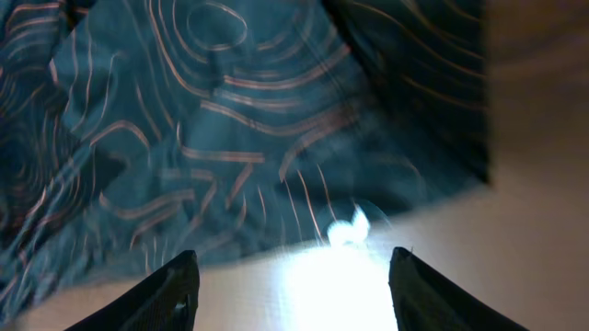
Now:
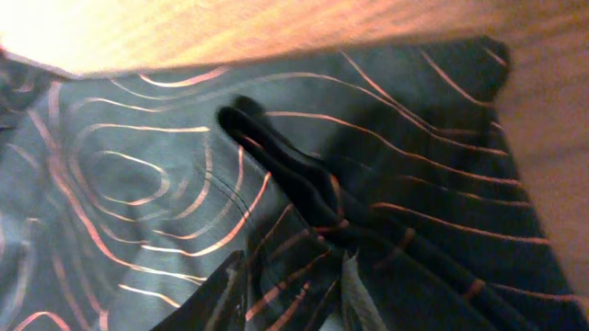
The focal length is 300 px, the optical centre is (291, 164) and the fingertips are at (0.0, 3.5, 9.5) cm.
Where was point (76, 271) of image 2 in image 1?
[153, 92]
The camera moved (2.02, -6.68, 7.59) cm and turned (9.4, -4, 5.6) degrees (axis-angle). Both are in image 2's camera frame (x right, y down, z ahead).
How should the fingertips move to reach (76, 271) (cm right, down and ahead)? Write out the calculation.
Match in image 1: (153, 92)
Lens distortion: small
With the camera's turn undone = (153, 92) rotated by (-9.4, 4, -5.6) degrees = (177, 156)
Disparity in y = 156 - 271 = -115 px
Pixels from centre = 156 - 164 = -8 px
Depth = (focal length * move down - pixels from centre * move ahead) / disparity = (300 * (-6.68) - (-8) * 7.59) / (-115) = (-2004 - (-60.72)) / (-115) = -1943.28 / (-115) = 16.9 cm
Right of the camera: about -12.3 cm
Down from the camera: about 6.2 cm
Offset = (right, down, depth) - fingertips = (-12.3, 6.2, 16.9) - (0.0, 3.5, 9.5) = (-12.3, 2.7, 7.4) cm
Would the fingertips close on that exact spot? no
